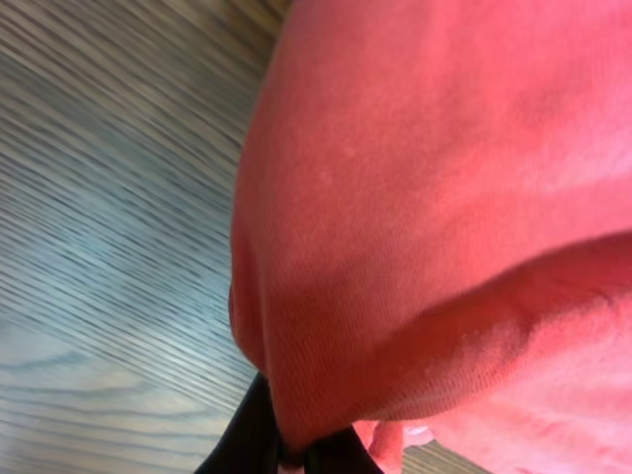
distance from camera to point <624, 125>: 15 cm.
point <537, 75> to point <568, 82> dist: 1 cm.
foreground pick, point <568, 82> vs point <3, 419>: Point <568, 82>.
viewer distance to point <537, 75>: 13 cm.
point <131, 308> distance from viewpoint: 16 cm.
distance camera to point <73, 200>: 14 cm.
distance between point <73, 200> and point <3, 419>: 11 cm.
